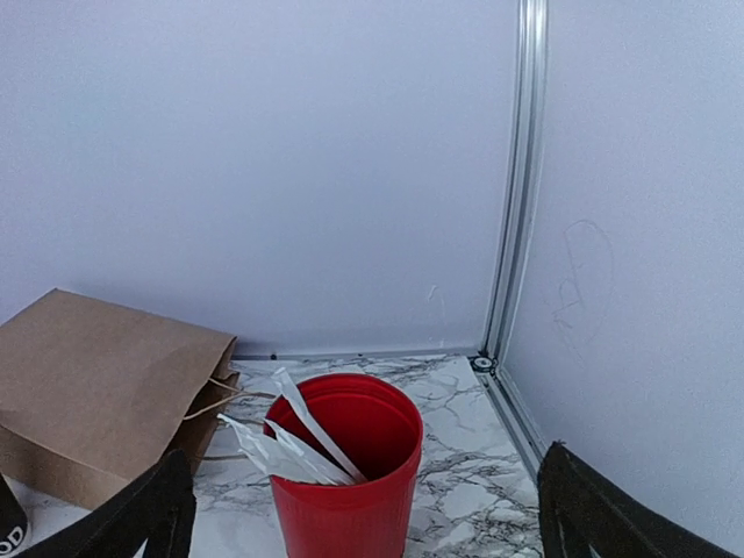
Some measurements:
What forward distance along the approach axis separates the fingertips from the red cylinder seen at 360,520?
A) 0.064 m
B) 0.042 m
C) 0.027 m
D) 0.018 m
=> A)
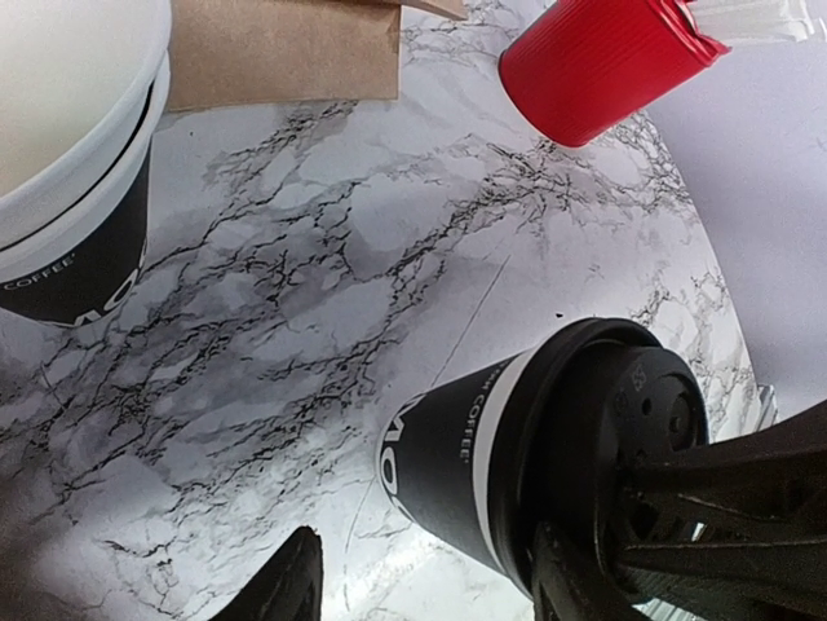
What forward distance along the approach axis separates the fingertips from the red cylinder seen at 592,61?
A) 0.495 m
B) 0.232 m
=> B)
